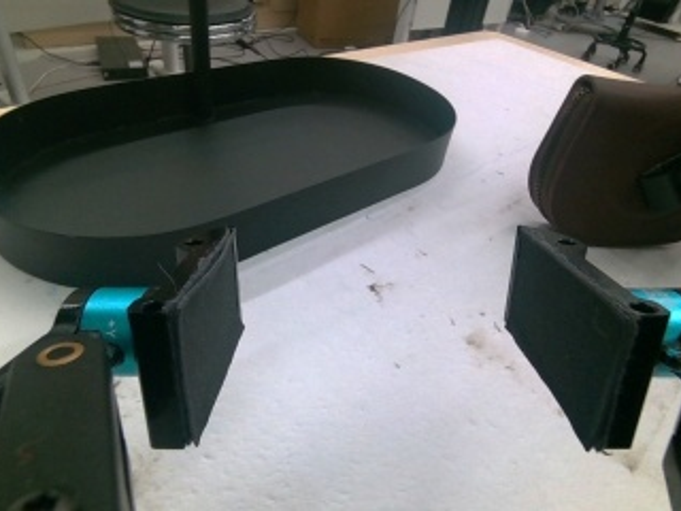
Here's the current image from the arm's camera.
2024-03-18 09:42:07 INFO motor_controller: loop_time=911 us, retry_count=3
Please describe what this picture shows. The picture shows the two jaws of a gripper over a white work surface, with a black oval tray on the left and a brown zippered pouch on the right.
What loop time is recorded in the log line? 911 us
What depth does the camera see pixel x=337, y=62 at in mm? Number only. 374
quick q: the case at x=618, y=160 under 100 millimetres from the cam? no
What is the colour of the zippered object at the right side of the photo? Dark brown
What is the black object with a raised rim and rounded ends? It is a shallow oval tray.
